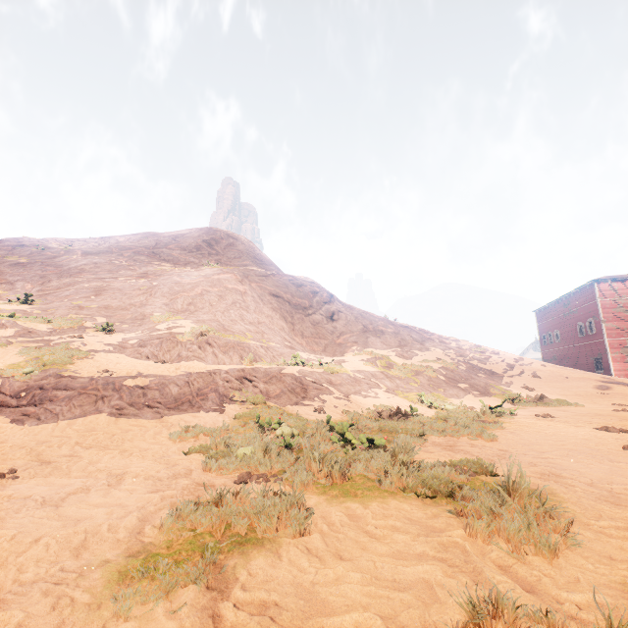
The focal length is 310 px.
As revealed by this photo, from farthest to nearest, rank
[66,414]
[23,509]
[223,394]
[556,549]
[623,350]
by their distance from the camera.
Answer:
[623,350]
[223,394]
[66,414]
[23,509]
[556,549]

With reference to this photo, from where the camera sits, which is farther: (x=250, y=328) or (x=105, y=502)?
(x=250, y=328)

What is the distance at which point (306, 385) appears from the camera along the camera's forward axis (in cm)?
1126

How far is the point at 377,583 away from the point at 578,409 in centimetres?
1474

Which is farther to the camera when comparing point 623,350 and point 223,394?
point 623,350

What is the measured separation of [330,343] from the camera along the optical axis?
73.4 feet

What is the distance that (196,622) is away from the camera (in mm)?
1717

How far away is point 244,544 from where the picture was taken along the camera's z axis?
2.53 metres

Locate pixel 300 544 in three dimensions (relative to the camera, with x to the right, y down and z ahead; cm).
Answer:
(-11, 184, 251)

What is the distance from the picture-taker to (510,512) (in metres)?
2.90

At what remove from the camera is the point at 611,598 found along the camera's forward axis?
1898 millimetres

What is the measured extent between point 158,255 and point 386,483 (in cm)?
3246

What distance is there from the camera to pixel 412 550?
2.44 meters

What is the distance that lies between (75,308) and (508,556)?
18728mm

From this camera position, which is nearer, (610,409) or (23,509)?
(23,509)

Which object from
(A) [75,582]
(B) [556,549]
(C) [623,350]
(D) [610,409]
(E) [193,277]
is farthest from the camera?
(C) [623,350]

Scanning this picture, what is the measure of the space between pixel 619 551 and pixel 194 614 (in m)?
3.04

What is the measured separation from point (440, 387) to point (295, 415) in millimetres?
9820

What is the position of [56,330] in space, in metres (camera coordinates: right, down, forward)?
(-10.29, 0.65, 12.54)

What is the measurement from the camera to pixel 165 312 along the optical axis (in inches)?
640

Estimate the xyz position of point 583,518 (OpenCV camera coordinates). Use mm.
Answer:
(2500, 1899, 2914)

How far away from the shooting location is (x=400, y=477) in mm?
3775

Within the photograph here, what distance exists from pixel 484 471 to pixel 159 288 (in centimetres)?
1832
